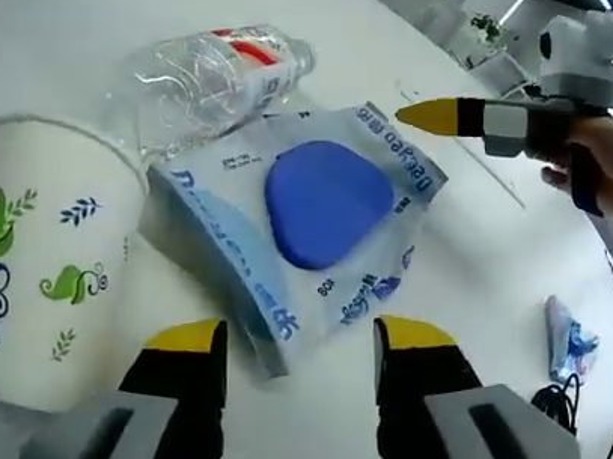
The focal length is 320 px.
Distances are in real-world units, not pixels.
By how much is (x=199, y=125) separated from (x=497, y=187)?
0.414m

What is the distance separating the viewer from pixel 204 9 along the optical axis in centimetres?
25.5

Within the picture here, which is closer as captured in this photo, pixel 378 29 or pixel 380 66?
pixel 380 66

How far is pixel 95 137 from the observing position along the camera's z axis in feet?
0.255

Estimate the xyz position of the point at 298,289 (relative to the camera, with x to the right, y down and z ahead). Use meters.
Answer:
(-0.004, 0.030, 0.155)

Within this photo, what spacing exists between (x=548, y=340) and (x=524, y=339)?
75 mm

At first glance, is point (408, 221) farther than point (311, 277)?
Yes

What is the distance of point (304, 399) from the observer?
0.445 ft

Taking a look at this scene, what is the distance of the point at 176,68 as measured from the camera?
5.20 inches

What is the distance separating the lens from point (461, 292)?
0.765 feet

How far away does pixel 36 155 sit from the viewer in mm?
63

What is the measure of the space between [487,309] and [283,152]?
0.216m

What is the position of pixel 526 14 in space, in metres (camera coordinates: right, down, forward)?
(4.176, -3.755, 3.768)

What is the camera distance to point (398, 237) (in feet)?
0.720

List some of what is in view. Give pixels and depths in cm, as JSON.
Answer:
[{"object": "paper cup", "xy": [44, 253], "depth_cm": 6.0}]

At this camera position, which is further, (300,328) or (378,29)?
(378,29)

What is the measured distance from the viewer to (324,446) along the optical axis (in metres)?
0.127

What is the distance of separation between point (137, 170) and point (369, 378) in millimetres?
149
